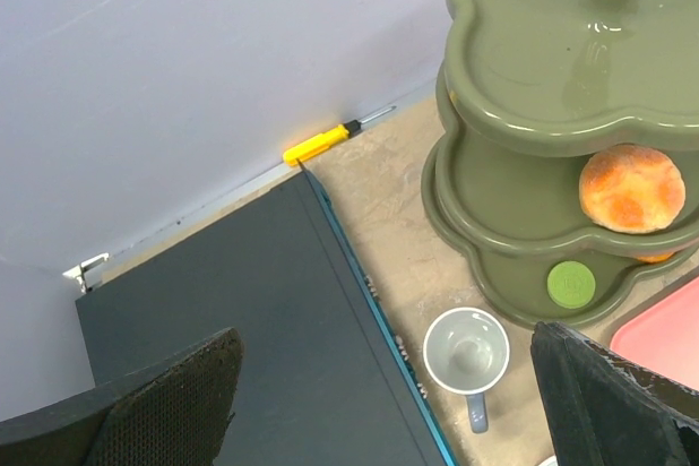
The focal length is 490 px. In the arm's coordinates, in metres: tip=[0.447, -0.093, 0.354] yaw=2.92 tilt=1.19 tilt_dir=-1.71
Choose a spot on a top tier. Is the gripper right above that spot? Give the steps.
Top tier: at (657, 61)
Where the gripper would land: (469, 392)
Gap right in the picture ≈ 0.121 m
Gap up in the picture ≈ 0.155 m
Picture right, in the arm's axes = (cos(yaw), sin(yaw)) = (cos(2.92), sin(2.92)) = (-0.976, 0.220)
Picture up, in the arm's axes = (-sin(yaw), cos(yaw)) = (-0.220, -0.976)
Move = gap right × picture right + gap up × picture up = 0.121 × (-0.976, 0.220) + 0.155 × (-0.220, -0.976) = (-0.152, -0.125) m
Goal = tip + move = (0.447, -0.093) + (-0.152, -0.125) = (0.295, -0.218) m
Distance to move = √((-0.152)² + (-0.125)²) = 0.197 m
Lined up (within 0.02 m)? 0.197 ≥ 0.02, so no
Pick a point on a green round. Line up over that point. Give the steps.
Green round: at (570, 281)
Where the gripper would land: (469, 392)
Gap right in the picture ≈ 0.094 m
Gap up in the picture ≈ 0.106 m
Picture right, in the arm's axes = (cos(yaw), sin(yaw)) = (cos(2.92), sin(2.92)) = (-0.976, 0.220)
Picture up, in the arm's axes = (-sin(yaw), cos(yaw)) = (-0.220, -0.976)
Move = gap right × picture right + gap up × picture up = 0.094 × (-0.976, 0.220) + 0.106 × (-0.220, -0.976) = (-0.115, -0.083) m
Goal = tip + move = (0.447, -0.093) + (-0.115, -0.083) = (0.332, -0.176) m
Distance to move = √((-0.115)² + (-0.083)²) = 0.142 m
Lined up before moving (within 0.02 m)? 0.142 ≥ 0.02, so no
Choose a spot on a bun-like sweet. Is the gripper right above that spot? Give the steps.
Bun-like sweet: at (630, 179)
Where the gripper would land: (469, 392)
Gap right in the picture ≈ 0.118 m
Gap up in the picture ≈ 0.127 m
Picture right, in the arm's axes = (cos(yaw), sin(yaw)) = (cos(2.92), sin(2.92)) = (-0.976, 0.220)
Picture up, in the arm's axes = (-sin(yaw), cos(yaw)) = (-0.220, -0.976)
Move = gap right × picture right + gap up × picture up = 0.118 × (-0.976, 0.220) + 0.127 × (-0.220, -0.976) = (-0.143, -0.098) m
Goal = tip + move = (0.447, -0.093) + (-0.143, -0.098) = (0.304, -0.191) m
Distance to move = √((-0.143)² + (-0.098)²) = 0.173 m
Lined up (within 0.02 m)? 0.173 ≥ 0.02, so no
